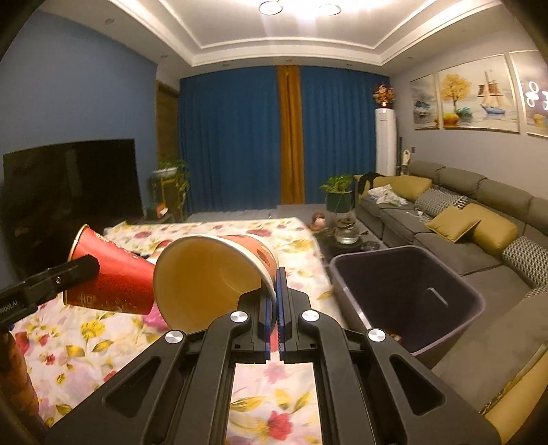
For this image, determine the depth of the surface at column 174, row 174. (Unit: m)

Roughly 2.268 metres.

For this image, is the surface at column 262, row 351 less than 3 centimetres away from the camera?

no

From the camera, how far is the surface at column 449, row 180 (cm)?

169.0 centimetres.

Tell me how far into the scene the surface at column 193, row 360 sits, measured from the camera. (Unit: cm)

The camera is 6.1 centimetres from the surface at column 193, row 360.

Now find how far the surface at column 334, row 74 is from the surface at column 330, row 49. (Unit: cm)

I'd say 53.8 centimetres.

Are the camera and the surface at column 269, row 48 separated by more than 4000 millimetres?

no

